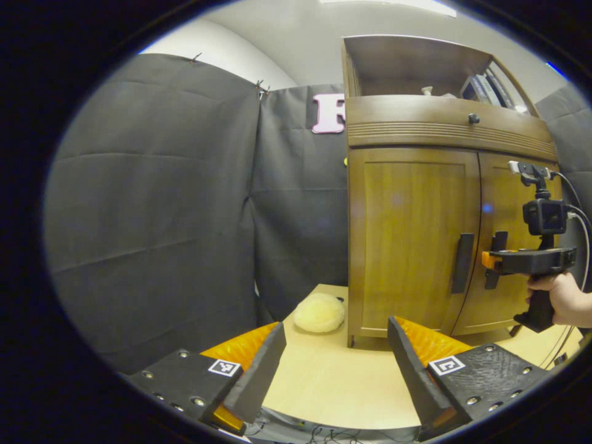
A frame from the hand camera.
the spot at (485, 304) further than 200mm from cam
yes
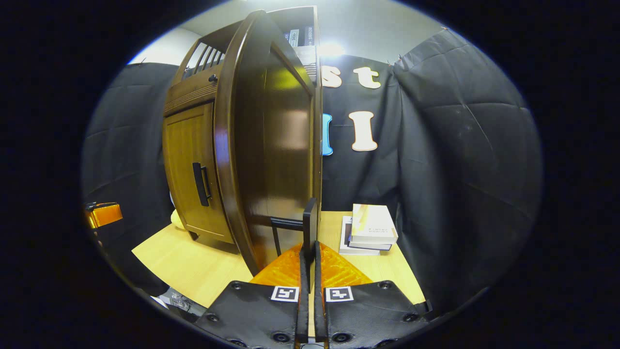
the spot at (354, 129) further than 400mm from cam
yes
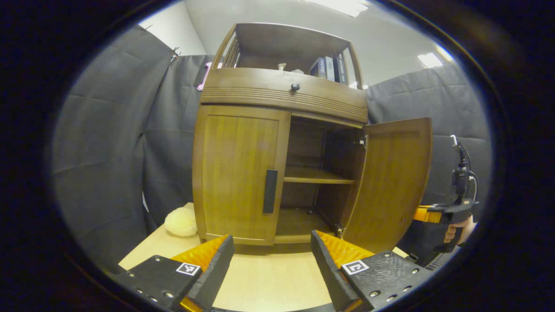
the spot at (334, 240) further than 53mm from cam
yes
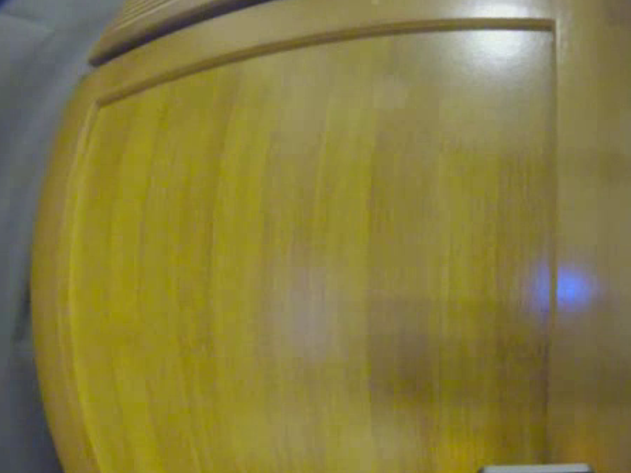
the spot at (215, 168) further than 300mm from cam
no
